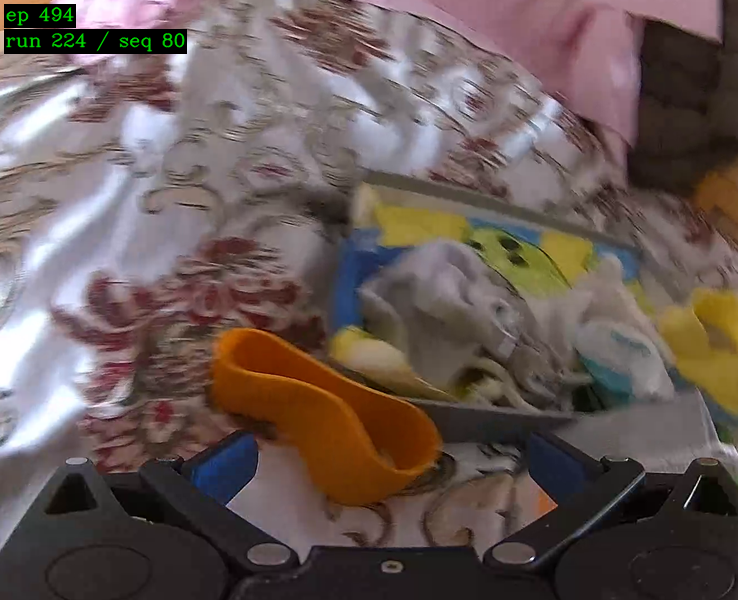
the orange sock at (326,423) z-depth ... 16.0 centimetres.
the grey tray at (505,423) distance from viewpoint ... 19.0 centimetres.
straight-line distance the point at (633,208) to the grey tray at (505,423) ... 54.4 centimetres.
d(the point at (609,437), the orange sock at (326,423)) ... 13.6 centimetres.
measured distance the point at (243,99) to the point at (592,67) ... 56.8 centimetres.
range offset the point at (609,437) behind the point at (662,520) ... 11.7 centimetres.
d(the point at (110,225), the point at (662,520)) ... 26.9 centimetres.
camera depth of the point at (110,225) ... 20.7 centimetres.
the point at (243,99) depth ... 35.4 centimetres.
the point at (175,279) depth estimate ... 22.8 centimetres.
